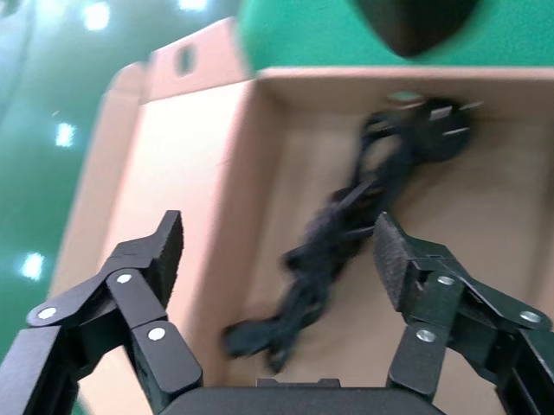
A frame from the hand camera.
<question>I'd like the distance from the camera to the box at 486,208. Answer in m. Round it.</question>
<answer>0.23 meters.</answer>
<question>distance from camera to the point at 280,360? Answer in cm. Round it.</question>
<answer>24 centimeters.</answer>
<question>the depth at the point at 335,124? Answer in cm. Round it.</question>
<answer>28 centimeters.</answer>
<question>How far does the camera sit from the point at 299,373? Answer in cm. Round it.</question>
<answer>25 centimeters.</answer>
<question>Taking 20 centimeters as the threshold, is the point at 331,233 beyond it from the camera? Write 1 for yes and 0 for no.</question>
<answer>1</answer>
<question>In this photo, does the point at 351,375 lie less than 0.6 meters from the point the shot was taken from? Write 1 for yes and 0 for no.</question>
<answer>1</answer>
